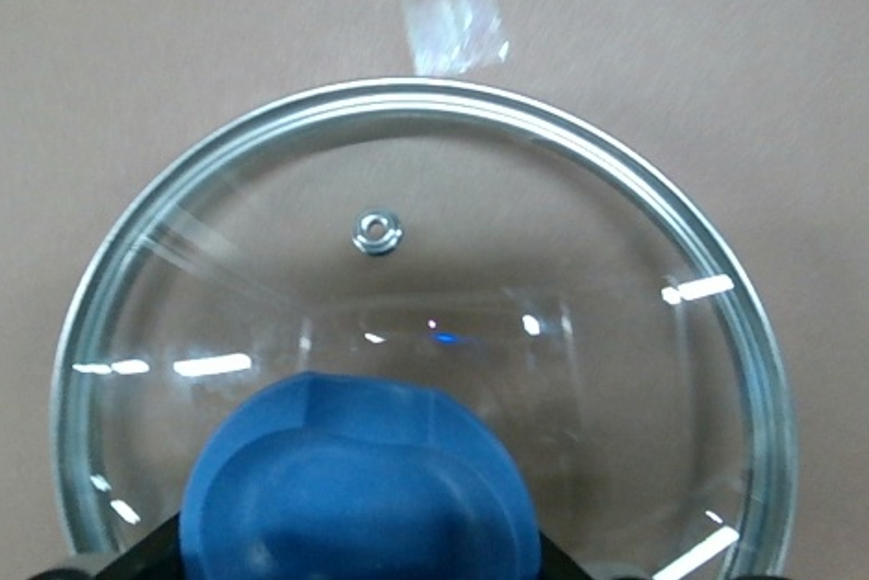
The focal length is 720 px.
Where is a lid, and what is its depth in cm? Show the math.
Pixel: (449, 236)
Endpoints: (75, 299), (779, 358)
Apparent size = sqrt((779 - 75)^2 + (358 - 299)^2) = 706 px
Actual size: about 17.2 cm
Distance from the camera = focal length * actual size / apparent size = 720 * 17.2 / 706 = 17.5 cm
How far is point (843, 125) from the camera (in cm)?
17.5
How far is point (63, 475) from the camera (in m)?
0.180
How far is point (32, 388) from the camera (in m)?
0.193
